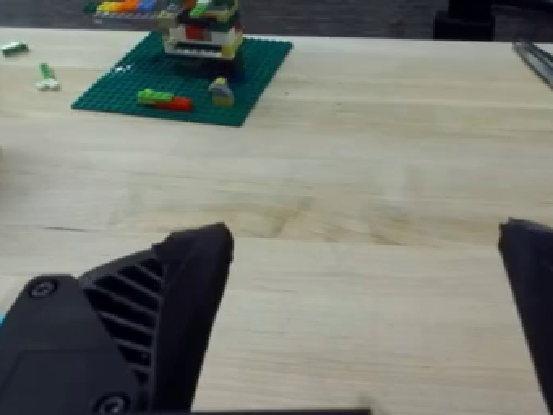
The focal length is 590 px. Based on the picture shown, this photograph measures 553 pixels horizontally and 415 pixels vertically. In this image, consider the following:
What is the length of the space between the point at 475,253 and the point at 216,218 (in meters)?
0.18

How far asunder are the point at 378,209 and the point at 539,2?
2574mm

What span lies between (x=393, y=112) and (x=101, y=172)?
24.6cm

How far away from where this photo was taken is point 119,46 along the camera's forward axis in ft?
2.16

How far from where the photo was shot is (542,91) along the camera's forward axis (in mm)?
519

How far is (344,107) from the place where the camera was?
1.736ft

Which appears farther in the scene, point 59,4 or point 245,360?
point 59,4

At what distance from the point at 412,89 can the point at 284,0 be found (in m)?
2.55

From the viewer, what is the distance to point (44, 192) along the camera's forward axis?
476mm

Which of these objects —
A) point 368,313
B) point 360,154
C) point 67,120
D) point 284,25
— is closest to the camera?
point 368,313

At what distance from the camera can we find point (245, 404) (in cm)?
31.9

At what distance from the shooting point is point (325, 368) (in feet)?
1.07

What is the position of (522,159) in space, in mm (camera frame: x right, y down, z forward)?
(195, -38, 448)

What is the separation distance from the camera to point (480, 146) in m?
0.47

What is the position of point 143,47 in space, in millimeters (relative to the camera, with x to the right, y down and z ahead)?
(-137, -168, 643)

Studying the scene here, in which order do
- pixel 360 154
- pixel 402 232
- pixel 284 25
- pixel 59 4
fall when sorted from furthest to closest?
1. pixel 59 4
2. pixel 284 25
3. pixel 360 154
4. pixel 402 232

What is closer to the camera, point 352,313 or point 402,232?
point 352,313

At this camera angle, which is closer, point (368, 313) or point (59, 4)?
point (368, 313)

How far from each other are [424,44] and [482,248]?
304 mm

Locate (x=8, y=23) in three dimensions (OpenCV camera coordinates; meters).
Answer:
(-1.230, -0.861, 2.946)

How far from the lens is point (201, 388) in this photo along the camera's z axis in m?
0.33

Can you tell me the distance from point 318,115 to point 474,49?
201mm

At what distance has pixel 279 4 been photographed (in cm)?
289.3
